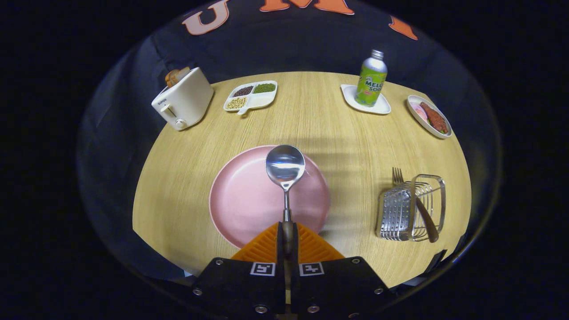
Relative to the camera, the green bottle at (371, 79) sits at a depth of 24.6 centimeters.
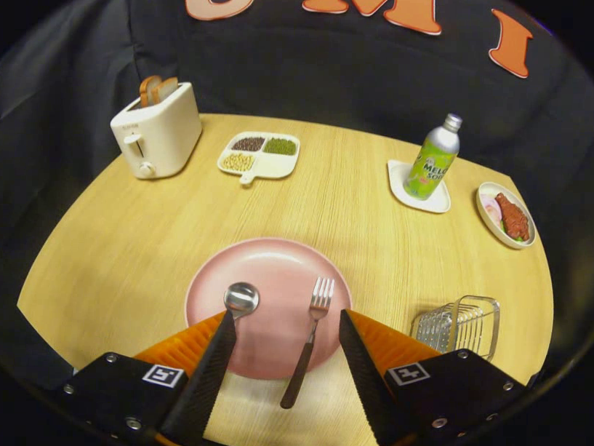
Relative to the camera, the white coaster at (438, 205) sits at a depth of 43.1 centimeters.
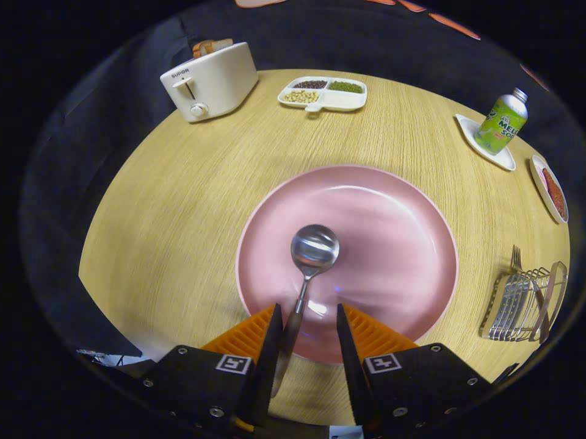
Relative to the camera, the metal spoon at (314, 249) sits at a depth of 18.5 centimeters.
